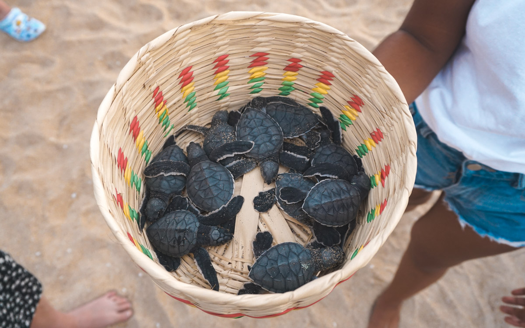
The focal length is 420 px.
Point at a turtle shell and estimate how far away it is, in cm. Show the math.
Location: (283, 267)
Edge pixels: (249, 277), (313, 259)
Apparent size = √((313 − 249)² + (277 − 259)²) = 66 px
True size ≈ 4.5 cm
Depth = focal length × true size / apparent size = 420 × 4.5 / 66 = 28.6 cm
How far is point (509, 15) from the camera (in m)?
0.260
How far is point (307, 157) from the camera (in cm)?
34.8
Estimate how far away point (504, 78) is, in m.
0.270
